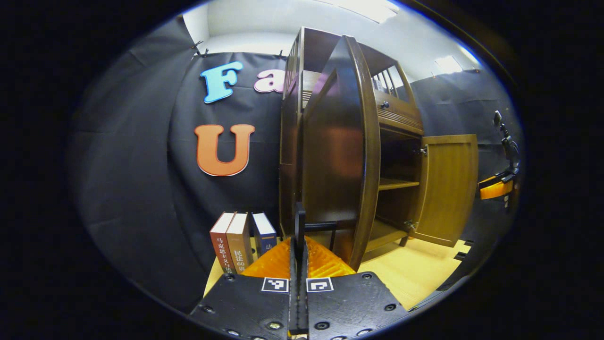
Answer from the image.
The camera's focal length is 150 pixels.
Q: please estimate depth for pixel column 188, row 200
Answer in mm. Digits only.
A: 612
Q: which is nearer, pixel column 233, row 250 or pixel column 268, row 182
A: pixel column 233, row 250
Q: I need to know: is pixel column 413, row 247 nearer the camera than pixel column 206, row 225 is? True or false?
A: True.
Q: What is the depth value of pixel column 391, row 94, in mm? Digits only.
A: 604
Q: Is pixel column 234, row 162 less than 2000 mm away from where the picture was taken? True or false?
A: True.
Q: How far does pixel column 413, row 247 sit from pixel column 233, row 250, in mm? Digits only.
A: 751
